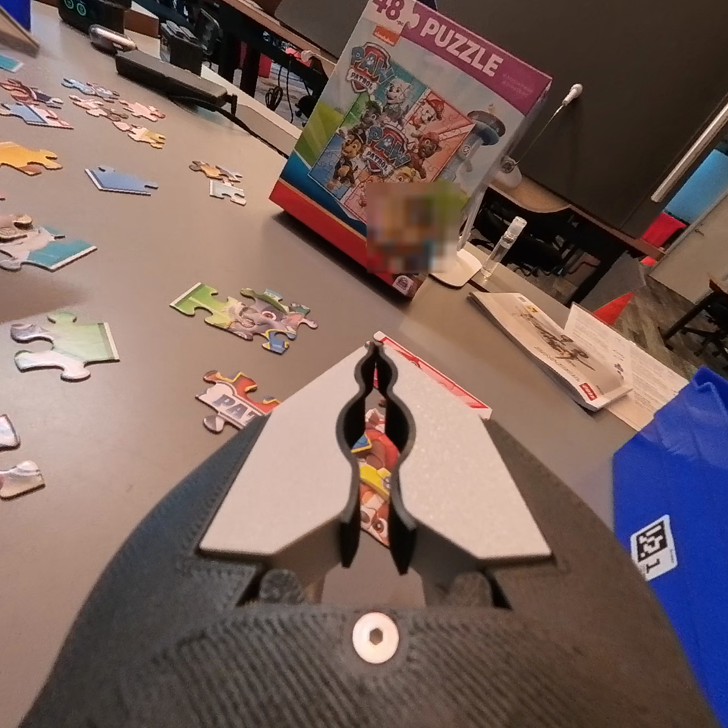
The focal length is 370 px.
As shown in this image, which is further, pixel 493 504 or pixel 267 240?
pixel 267 240

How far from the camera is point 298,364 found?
0.258 metres

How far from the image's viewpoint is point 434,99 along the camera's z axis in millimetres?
341

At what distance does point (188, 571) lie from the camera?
0.061m

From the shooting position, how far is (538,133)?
36.7 centimetres

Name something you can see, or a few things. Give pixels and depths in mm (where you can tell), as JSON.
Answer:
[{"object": "paper booklet", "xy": [559, 349], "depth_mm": 447}, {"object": "blue bin", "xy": [727, 488], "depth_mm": 184}, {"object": "small clear vial", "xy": [503, 243]}]

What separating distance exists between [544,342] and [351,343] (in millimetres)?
275

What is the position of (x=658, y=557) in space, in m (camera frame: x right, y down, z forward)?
(0.168, 0.111, 0.201)

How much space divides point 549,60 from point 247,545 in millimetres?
478

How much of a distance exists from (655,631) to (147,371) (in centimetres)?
22.5

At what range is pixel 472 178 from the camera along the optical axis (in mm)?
337

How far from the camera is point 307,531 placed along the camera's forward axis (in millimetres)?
66

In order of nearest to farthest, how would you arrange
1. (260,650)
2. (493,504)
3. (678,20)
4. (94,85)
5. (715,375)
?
(260,650), (493,504), (715,375), (678,20), (94,85)

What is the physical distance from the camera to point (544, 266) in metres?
1.968

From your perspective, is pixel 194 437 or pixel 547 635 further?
pixel 194 437

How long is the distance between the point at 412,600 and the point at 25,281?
10.55 inches

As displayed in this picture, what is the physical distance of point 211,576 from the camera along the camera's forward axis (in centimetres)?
6.0

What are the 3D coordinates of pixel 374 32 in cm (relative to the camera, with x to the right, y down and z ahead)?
(1.1, -29.8, 35.2)
